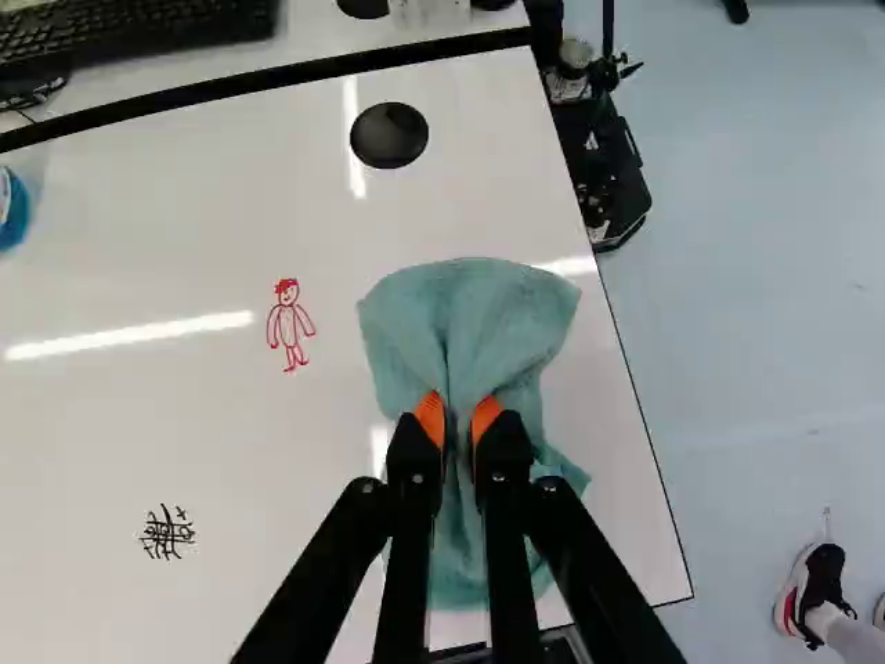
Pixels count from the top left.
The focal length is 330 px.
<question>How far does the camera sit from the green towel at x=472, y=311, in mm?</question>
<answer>180 mm</answer>
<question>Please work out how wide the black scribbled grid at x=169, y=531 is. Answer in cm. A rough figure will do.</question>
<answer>5 cm</answer>
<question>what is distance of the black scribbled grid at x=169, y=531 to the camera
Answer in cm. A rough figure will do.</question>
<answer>29 cm</answer>
